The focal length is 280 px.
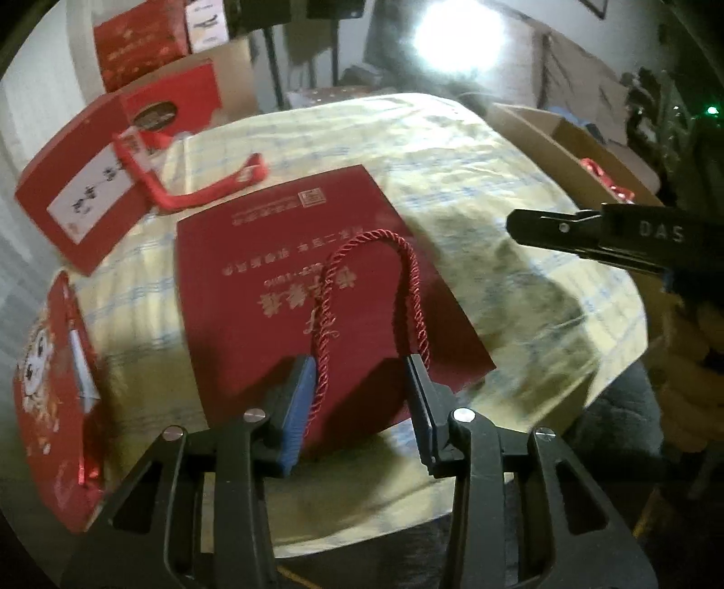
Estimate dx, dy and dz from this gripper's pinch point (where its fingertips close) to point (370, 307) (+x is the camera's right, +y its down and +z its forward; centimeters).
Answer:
(0.5, -2.7, 1.2)

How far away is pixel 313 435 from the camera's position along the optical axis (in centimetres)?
11.5

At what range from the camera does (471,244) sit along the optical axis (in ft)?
0.63

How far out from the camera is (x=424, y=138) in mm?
270

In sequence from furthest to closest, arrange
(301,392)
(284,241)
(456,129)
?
(456,129)
(284,241)
(301,392)

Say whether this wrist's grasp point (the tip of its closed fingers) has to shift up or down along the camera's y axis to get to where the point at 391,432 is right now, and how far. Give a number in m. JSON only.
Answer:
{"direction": "down", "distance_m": 0.034}

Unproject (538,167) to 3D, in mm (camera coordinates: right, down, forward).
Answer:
(216, -150, 264)

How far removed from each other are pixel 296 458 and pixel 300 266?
10.2 cm

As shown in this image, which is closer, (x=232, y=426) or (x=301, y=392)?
(x=232, y=426)

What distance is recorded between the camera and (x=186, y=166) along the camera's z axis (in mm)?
241

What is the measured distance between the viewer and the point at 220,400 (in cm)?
11.7

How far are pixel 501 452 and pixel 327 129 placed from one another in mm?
316

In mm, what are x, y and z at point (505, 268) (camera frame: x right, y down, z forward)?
(104, -17, 181)

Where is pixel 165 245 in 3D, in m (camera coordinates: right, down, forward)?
(-0.157, -0.037, 0.184)

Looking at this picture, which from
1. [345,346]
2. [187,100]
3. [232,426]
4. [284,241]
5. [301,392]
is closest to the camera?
[232,426]

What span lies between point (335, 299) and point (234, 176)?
0.16 meters

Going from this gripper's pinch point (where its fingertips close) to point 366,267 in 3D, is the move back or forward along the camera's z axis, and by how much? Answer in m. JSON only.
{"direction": "forward", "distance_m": 0.024}

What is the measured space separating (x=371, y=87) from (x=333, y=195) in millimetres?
763

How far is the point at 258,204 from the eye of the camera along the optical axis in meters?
0.18

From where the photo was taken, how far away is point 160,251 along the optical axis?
0.594 ft

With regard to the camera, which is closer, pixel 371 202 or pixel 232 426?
pixel 232 426

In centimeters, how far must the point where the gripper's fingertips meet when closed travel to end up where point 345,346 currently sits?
1.1

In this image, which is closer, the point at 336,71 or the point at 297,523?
the point at 297,523

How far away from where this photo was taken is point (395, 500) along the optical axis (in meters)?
0.11

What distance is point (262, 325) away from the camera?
0.441 feet

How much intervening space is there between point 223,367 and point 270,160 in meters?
0.20

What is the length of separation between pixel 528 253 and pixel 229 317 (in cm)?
21.4
